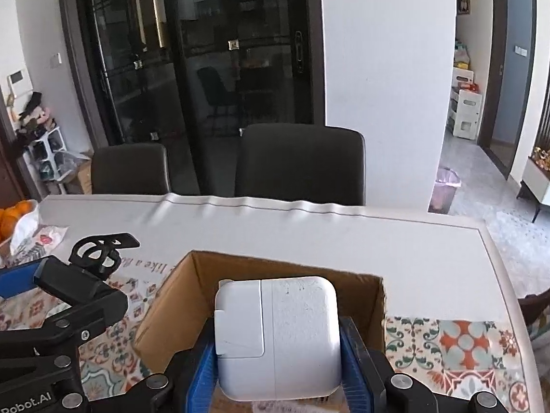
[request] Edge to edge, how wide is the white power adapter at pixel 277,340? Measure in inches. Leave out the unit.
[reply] 1.7
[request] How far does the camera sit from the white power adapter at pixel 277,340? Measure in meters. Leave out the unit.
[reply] 0.097
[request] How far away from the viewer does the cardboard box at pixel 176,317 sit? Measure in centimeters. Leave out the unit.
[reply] 33.9
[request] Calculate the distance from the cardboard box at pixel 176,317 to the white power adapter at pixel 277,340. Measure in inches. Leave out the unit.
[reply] 10.9
